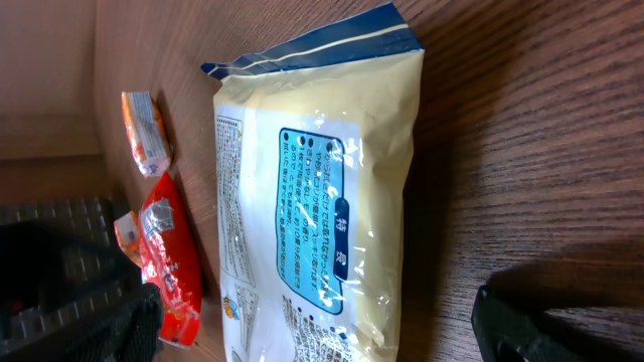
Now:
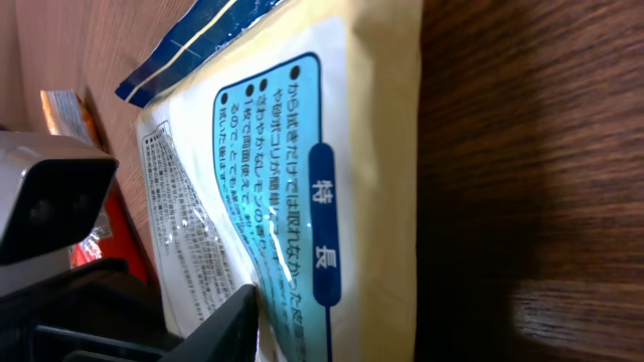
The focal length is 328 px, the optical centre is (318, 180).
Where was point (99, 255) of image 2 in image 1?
[162, 247]
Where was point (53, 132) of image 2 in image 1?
[130, 130]
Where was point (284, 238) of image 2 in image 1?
moved
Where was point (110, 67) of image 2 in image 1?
[187, 76]
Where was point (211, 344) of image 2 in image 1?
on the gripper
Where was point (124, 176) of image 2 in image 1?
[189, 174]
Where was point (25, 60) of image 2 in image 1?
[100, 59]
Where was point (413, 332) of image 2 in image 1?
on the gripper
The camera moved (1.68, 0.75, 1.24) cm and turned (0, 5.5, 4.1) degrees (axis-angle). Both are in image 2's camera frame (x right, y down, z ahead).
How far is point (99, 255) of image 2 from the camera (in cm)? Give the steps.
Same point in image 1: (162, 247)
Lens distortion: small
Without the rotation = (162, 247) rotated by (0, -5.5, -4.1) degrees = (127, 263)
Parallax in x = 127 − 99 = 28 px
Pixels from centre = 127 − 318 = -191 px
Depth = (focal length × move right − pixels from centre × move ahead) ÷ parallax = (328 × 1.68 − (-191) × 1.24) ÷ 28 = (551.04 − (-236.84)) ÷ 28 = 787.88 ÷ 28 = 28.1 cm
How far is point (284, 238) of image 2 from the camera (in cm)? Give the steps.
Same point in image 1: it moved, so can't triangulate
Depth ≈ 7.4 cm
